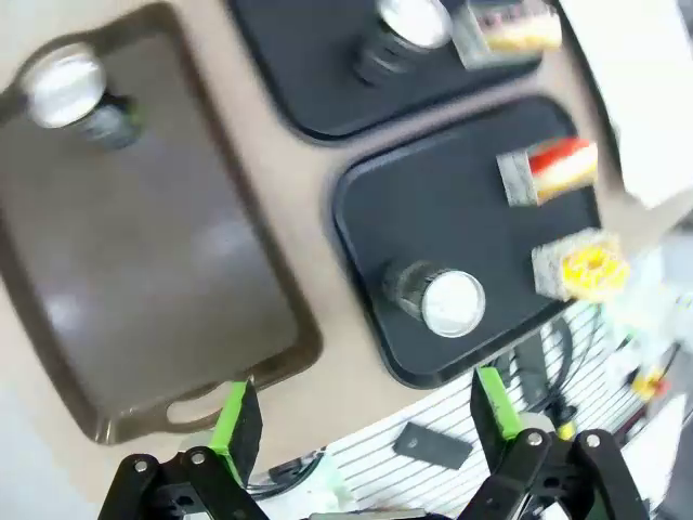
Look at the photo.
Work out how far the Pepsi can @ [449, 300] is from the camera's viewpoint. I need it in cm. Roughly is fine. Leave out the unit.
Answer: 29
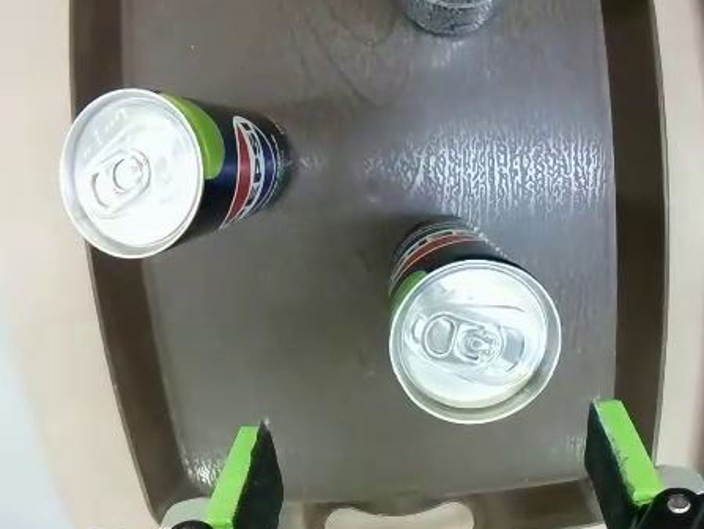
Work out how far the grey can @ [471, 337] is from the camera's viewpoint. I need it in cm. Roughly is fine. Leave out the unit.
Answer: 16
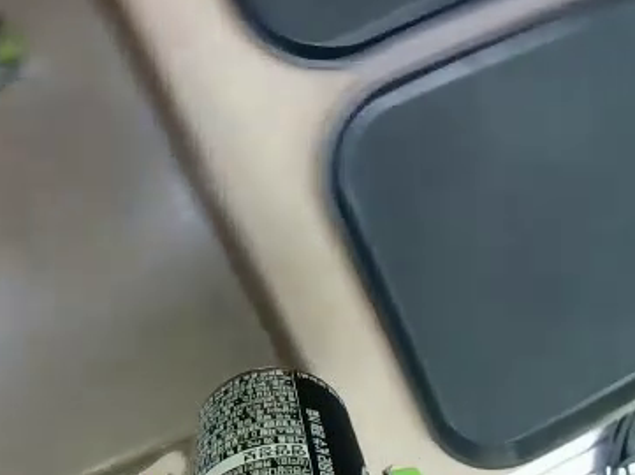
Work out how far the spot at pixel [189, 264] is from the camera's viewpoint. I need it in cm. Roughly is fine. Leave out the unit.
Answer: 37
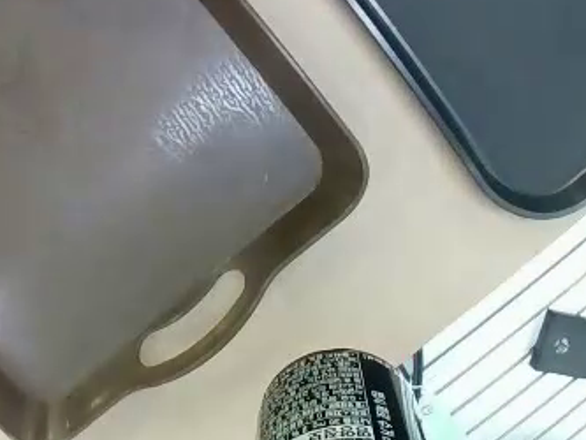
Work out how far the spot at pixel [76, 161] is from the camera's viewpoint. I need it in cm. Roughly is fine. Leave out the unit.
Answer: 37
